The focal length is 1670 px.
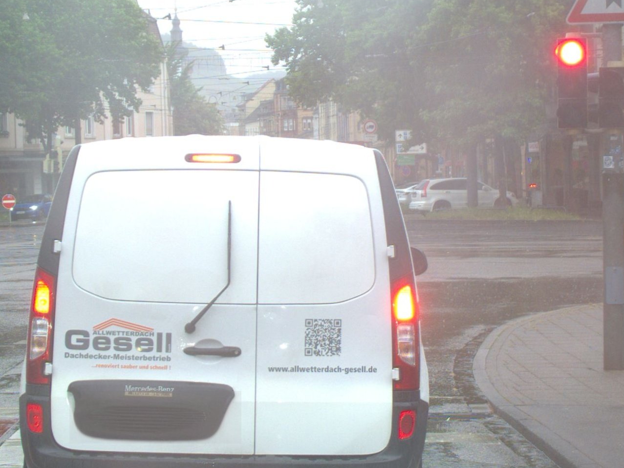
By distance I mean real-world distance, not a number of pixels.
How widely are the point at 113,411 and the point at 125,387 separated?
11 cm

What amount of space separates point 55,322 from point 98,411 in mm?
436

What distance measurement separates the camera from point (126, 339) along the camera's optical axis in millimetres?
6855

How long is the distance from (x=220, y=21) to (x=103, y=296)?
1223 mm

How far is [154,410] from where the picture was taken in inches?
269

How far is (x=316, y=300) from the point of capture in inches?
269

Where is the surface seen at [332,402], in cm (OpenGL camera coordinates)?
(8, -68, -683)

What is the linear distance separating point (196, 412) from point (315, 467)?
0.54 metres

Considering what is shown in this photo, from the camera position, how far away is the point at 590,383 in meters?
14.2

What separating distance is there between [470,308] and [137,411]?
142 centimetres

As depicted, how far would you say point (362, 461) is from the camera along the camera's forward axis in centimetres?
685

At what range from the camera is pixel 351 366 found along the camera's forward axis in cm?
686

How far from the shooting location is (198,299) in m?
6.86

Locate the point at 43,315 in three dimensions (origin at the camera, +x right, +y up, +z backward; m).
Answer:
(-1.11, -0.34, -6.90)

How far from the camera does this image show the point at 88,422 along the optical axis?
6.86 m

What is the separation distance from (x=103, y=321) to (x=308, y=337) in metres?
0.85

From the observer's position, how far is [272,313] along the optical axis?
22.5ft

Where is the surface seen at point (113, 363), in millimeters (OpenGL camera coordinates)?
(-813, -528, -6846)
